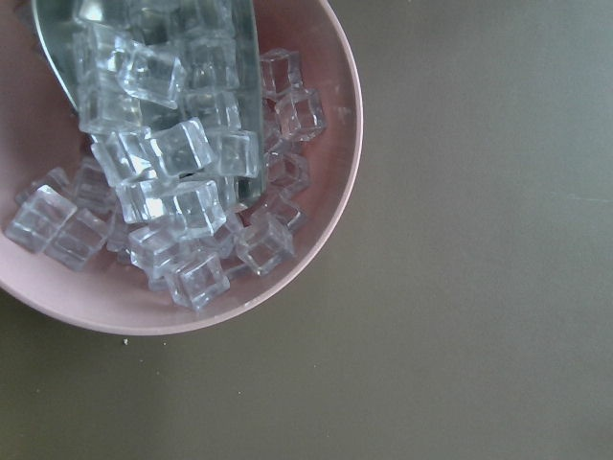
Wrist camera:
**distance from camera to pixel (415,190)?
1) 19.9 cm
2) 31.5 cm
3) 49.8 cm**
2

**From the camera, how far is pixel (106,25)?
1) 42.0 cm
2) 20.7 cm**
2

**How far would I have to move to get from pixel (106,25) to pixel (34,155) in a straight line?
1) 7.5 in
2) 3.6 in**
2

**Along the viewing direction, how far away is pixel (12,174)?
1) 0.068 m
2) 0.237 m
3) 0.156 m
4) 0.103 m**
2

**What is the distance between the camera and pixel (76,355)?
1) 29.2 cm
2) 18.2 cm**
1

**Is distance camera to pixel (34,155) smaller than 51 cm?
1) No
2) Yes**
2

